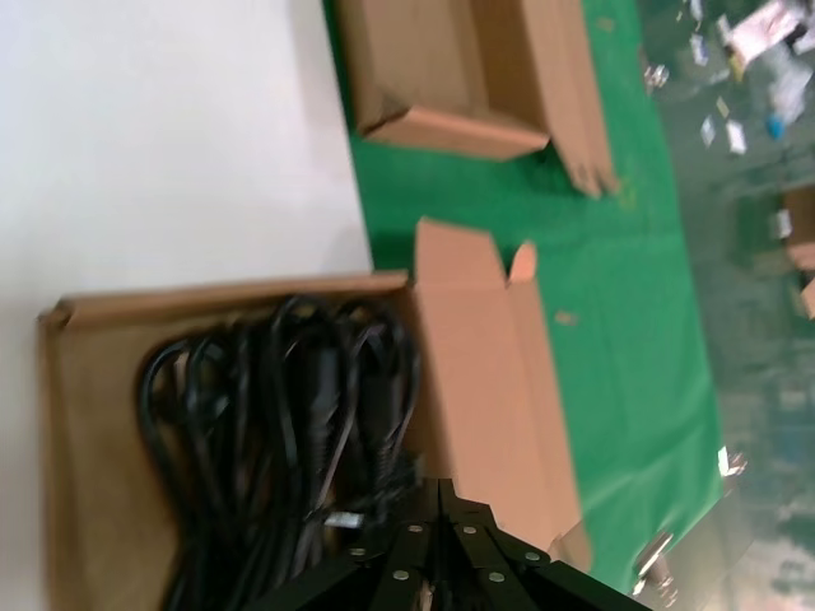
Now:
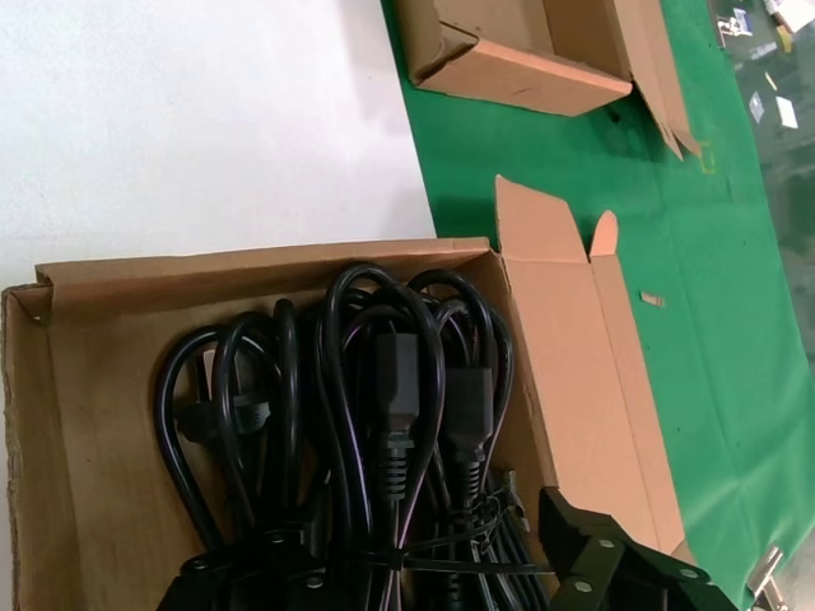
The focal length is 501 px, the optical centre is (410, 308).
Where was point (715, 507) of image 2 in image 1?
[611, 496]
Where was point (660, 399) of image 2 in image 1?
[566, 403]
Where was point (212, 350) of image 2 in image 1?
[183, 358]
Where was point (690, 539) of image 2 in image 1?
[587, 521]
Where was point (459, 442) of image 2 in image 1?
[372, 432]
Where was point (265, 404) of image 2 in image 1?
[223, 398]
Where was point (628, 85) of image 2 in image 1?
[545, 139]
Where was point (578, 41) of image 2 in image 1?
[508, 96]
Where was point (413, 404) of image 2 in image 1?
[331, 403]
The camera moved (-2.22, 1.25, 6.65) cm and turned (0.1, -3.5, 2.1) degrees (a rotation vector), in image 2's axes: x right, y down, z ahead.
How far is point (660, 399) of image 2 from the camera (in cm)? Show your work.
Same point in image 1: (566, 403)
Lens distortion: small
With the camera's turn undone = (566, 403) rotated by (-0.1, 3.5, -2.1) degrees = (604, 399)
Parallax in x = 604 - 660 = -56 px
Pixels from centre = 604 - 410 = 194 px
Depth = (focal length · move right - pixels from centre · move ahead) / parallax = (501 · (-2.22) - 194 · 6.65) / (-56) = (-1112.22 - 1290.1) / (-56) = -2402.32 / (-56) = 42.9 cm
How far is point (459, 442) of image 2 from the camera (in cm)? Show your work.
Same point in image 1: (372, 432)
Lens distortion: small
With the camera's turn undone = (372, 432) rotated by (-0.1, 3.5, -2.1) degrees = (407, 433)
Parallax in x = 407 - 459 = -52 px
Pixels from centre = 407 - 410 = -3 px
Depth = (focal length · move right - pixels from centre · move ahead) / parallax = (501 · (-2.22) - (-3) · 6.65) / (-52) = (-1112.22 - (-19.95)) / (-52) = -1092.27 / (-52) = 21.0 cm
